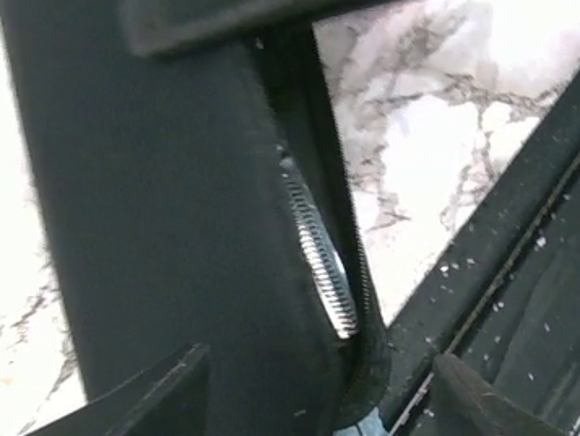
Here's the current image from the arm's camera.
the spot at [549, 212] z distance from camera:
27.4 centimetres
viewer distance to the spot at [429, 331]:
25.5 centimetres
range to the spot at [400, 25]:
27.4 centimetres
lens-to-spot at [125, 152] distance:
18.3 centimetres
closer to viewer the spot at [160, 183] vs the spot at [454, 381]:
The spot at [454, 381]
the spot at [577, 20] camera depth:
29.9 centimetres
